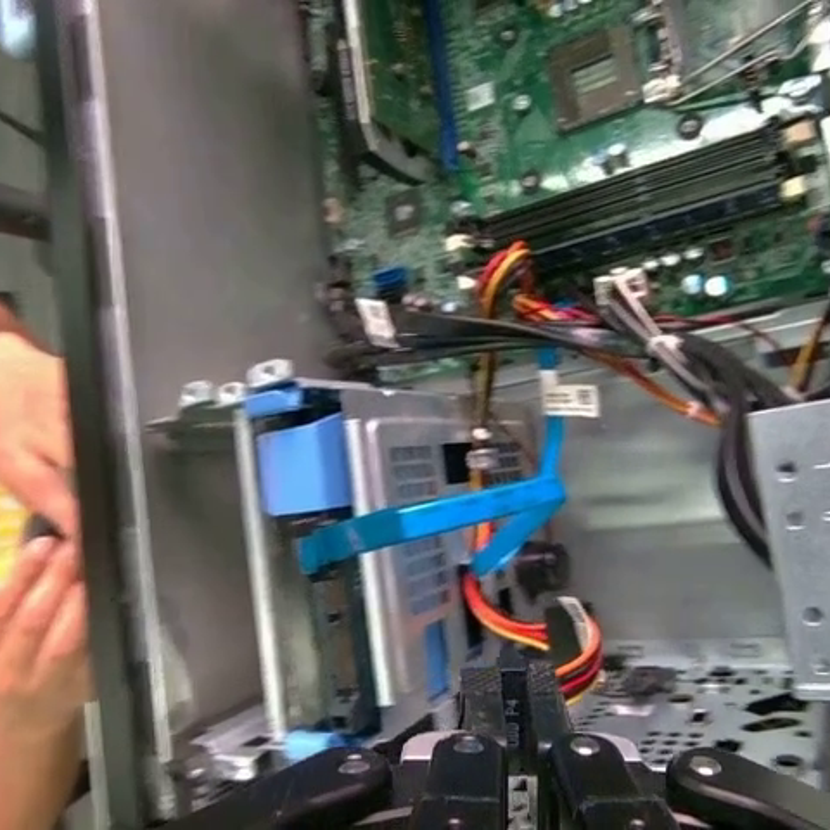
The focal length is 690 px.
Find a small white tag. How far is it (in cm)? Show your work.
Location: (374, 312)
Edges: (370, 299), (385, 346)
Size in the image = √((385 − 370)² + (346 − 299)²) = 49 px
True size ≈ 2.1 cm
Depth = focal length × true size / size in the image = 690 × 2.1 / 49 = 29.6 cm
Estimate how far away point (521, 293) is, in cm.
28.4
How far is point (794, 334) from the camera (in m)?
0.27
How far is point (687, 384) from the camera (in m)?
0.23
